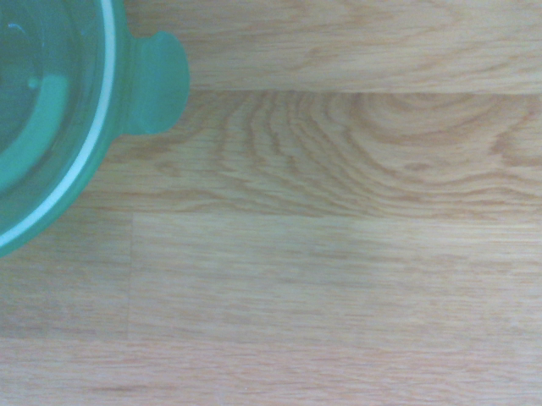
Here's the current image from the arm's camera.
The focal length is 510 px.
Input: What distance is the spot at (412, 364) from the camera at? (Unit: cm)
Output: about 20.4 centimeters
Input: Please tell me the depth of the spot at (517, 311) as seen from the camera. (Unit: cm)
Output: about 20.3 centimeters
Input: Checking: how far is the spot at (247, 175) from the spot at (475, 353)? (Unit: cm)
Output: about 11.5 centimeters
